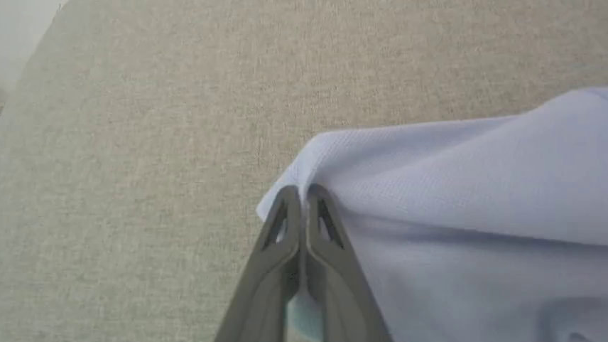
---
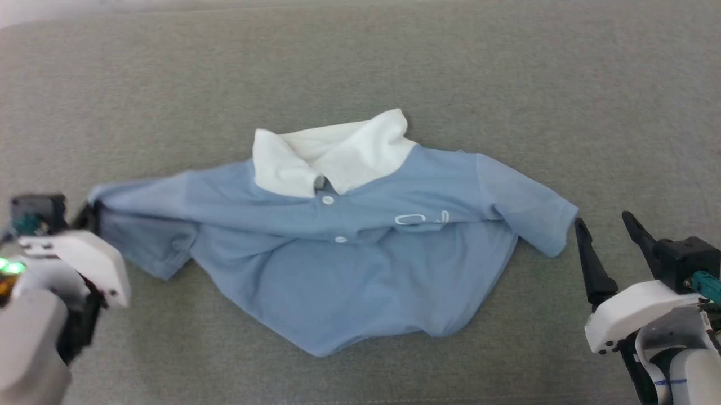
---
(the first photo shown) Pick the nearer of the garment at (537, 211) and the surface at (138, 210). garment at (537, 211)
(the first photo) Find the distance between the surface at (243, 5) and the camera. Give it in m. 0.24
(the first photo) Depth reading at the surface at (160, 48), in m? 0.24
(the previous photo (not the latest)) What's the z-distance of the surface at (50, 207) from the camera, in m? 0.19
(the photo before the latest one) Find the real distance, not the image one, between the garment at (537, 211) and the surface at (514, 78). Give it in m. 0.08
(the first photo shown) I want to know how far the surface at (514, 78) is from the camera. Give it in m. 0.16
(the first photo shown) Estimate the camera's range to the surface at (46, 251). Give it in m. 0.18
